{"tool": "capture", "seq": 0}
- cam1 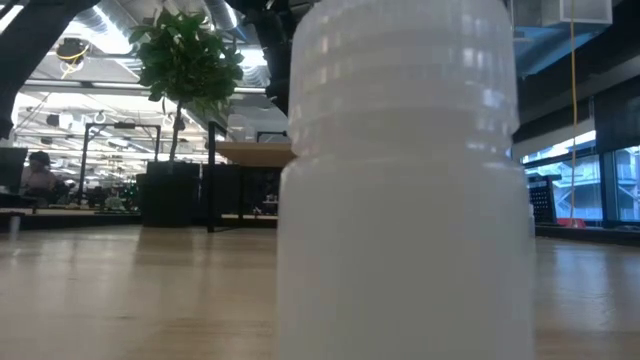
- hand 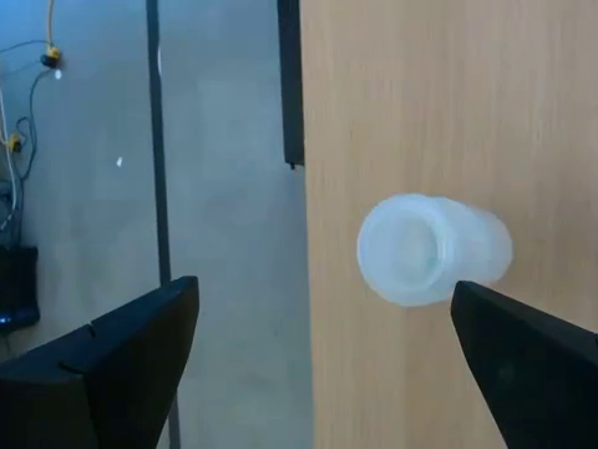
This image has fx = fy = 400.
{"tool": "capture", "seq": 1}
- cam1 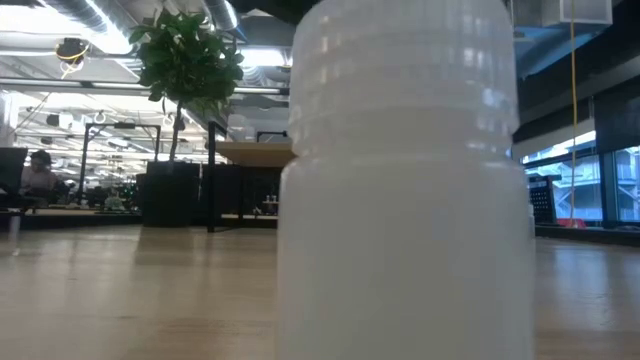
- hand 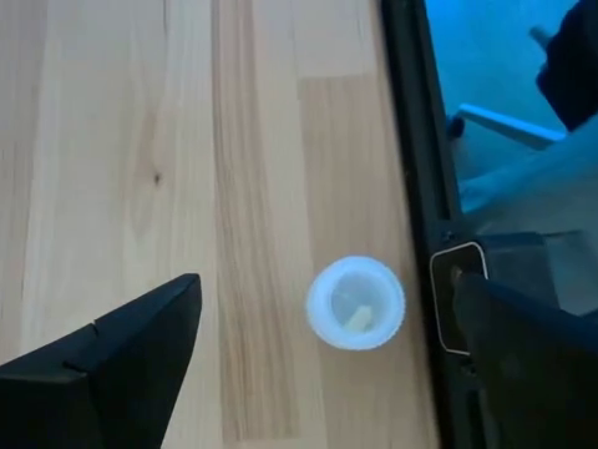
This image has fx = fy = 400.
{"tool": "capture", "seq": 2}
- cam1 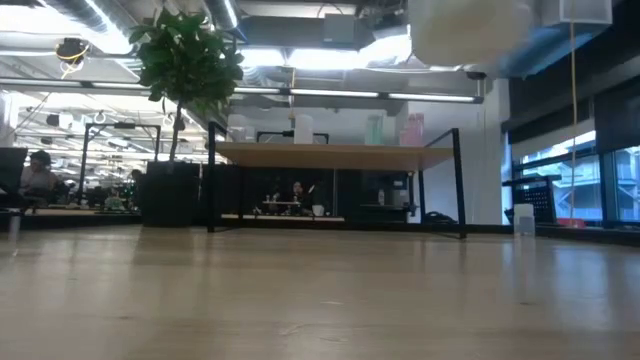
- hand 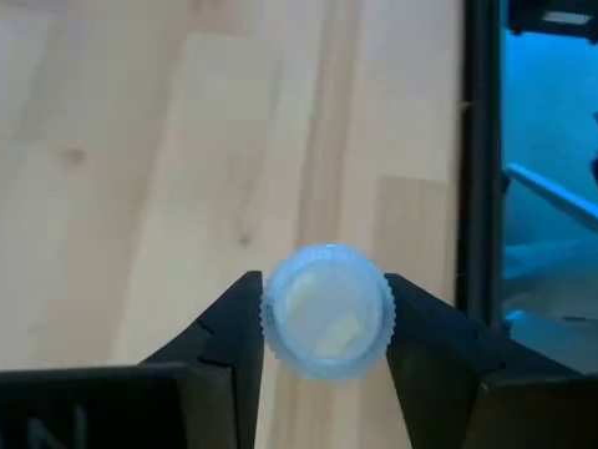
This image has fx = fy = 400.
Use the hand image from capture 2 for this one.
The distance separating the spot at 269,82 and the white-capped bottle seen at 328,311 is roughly 0.7ft.
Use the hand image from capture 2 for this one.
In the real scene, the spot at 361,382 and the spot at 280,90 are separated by 0.6ft, point to point.
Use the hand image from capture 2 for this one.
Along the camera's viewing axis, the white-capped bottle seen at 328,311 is 0.3ft out.
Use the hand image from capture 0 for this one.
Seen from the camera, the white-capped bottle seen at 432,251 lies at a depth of 0.4ft.
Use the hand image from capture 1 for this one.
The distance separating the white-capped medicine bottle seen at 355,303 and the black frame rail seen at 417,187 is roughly 0.3ft.
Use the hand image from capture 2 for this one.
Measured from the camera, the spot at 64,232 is 0.8ft away.
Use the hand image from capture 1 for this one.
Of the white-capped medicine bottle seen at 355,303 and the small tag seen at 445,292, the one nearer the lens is the white-capped medicine bottle.
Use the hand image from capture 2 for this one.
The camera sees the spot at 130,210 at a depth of 0.8ft.
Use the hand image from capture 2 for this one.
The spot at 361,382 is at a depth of 0.7ft.
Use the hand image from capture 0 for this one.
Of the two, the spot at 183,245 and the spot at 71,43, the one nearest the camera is the spot at 183,245.
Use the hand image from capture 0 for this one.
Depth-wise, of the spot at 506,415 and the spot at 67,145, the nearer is the spot at 506,415.
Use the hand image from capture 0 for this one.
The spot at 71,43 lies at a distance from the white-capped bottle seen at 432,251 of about 7.8ft.
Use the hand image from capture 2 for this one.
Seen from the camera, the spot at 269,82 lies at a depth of 0.9ft.
